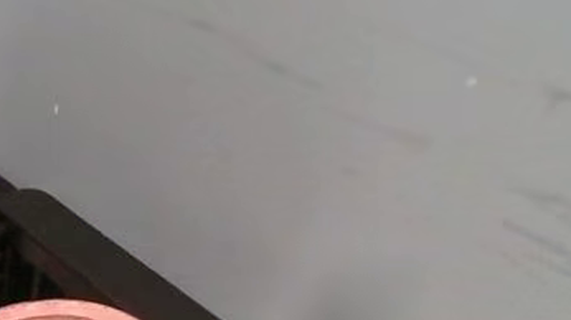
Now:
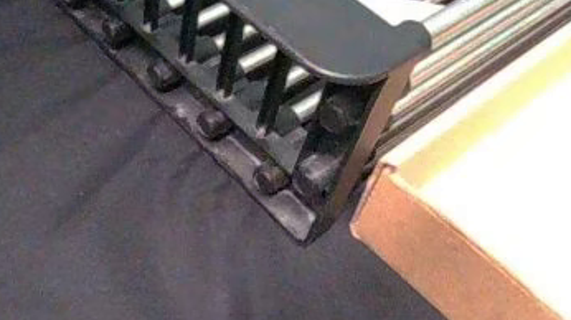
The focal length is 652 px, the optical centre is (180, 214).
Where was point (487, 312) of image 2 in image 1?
out of view
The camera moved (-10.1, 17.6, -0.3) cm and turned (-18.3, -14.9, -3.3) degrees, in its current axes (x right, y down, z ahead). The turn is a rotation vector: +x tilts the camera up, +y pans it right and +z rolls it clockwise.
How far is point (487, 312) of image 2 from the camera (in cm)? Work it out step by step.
Same point in image 1: out of view, so can't triangulate
Depth: about 20.2 cm
